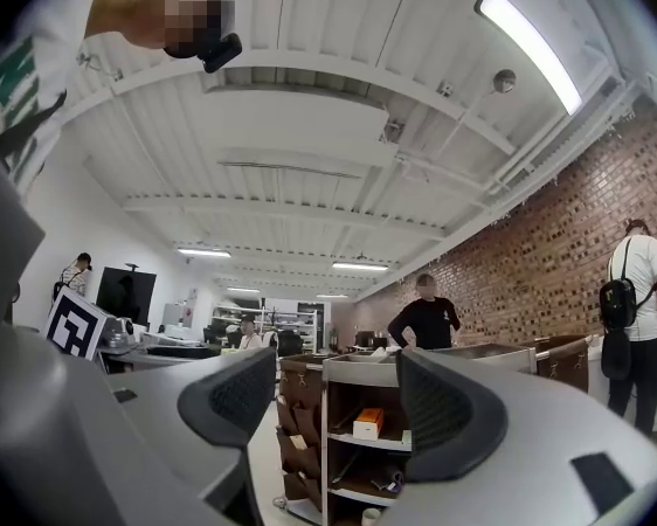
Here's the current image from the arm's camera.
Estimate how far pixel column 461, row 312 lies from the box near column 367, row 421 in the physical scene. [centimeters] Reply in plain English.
Taking depth into account, the box near column 367, row 421 and pixel column 461, row 312 are 267.5 cm apart.
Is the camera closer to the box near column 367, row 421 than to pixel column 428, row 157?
yes
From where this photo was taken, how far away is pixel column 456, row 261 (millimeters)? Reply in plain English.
Seen from the camera, pixel column 456, row 261 lies at a depth of 2567 mm.
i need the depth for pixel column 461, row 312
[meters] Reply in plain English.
The depth of pixel column 461, row 312 is 2.338 m.
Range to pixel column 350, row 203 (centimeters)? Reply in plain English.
The z-distance from the camera to pixel column 350, row 203 is 247.6 cm.
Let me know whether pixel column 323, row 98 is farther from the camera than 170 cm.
no
